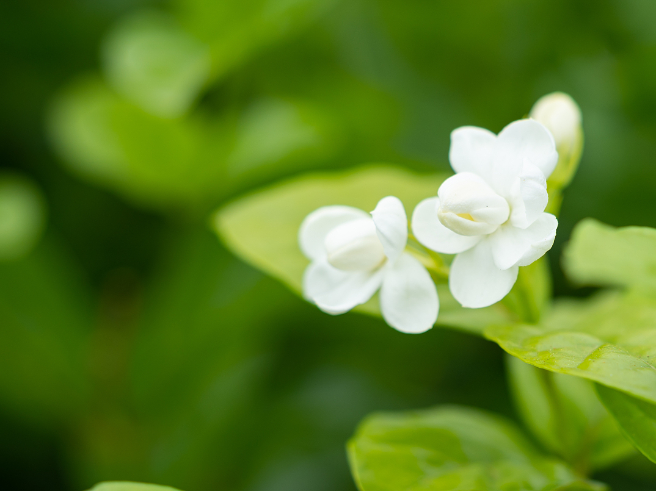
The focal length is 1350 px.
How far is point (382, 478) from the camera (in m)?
0.189
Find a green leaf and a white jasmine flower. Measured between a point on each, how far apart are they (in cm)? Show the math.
Green leaf: at (308, 193), depth ≈ 22.7 cm
White jasmine flower: at (492, 208), depth ≈ 18.8 cm
Difference across the image ≈ 3.1 cm
Depth difference = 22.7 - 18.8 = 3.9 cm
Straight-line distance = √(difference across the image² + depth difference²) = √(3.1² + 3.9²) = 5.0 cm
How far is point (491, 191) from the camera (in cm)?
19.0
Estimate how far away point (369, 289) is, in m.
0.198
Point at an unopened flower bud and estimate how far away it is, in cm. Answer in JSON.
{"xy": [562, 132], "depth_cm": 21.1}
